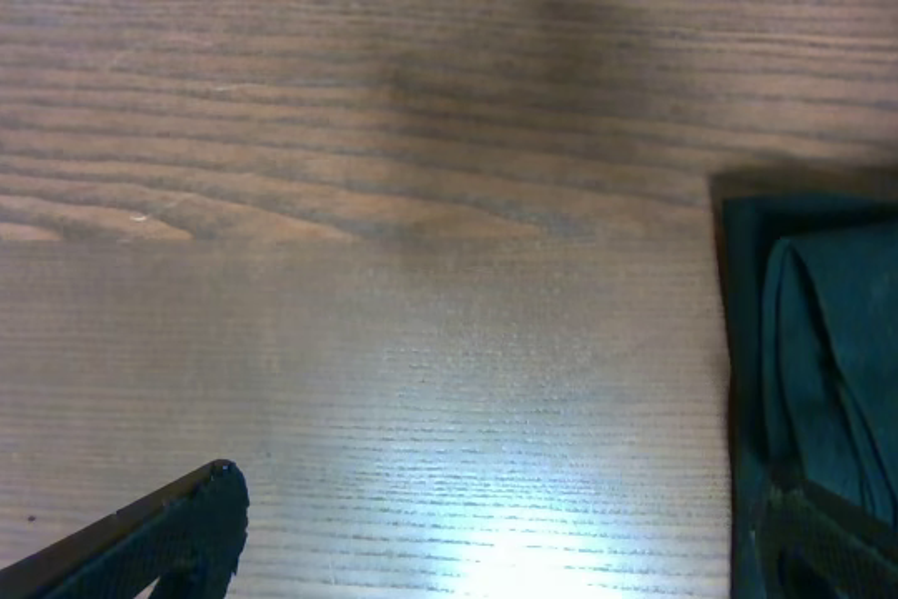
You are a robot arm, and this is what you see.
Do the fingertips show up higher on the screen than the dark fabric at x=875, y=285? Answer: no
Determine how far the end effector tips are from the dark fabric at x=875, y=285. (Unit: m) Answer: 0.177 m
